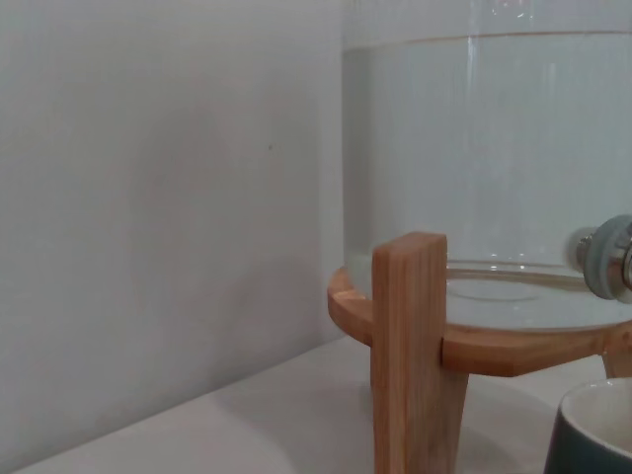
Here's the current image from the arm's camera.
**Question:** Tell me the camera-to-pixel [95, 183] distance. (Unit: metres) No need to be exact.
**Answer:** 0.35

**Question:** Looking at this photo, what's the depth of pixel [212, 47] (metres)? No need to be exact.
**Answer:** 0.39

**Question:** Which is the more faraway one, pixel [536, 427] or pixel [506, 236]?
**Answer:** pixel [536, 427]

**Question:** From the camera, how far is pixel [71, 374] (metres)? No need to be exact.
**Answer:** 0.37

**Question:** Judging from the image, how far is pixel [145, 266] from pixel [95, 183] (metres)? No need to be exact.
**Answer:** 0.06

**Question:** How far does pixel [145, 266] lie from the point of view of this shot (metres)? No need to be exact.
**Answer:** 0.39

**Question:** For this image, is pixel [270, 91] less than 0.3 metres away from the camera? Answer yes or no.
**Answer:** No.

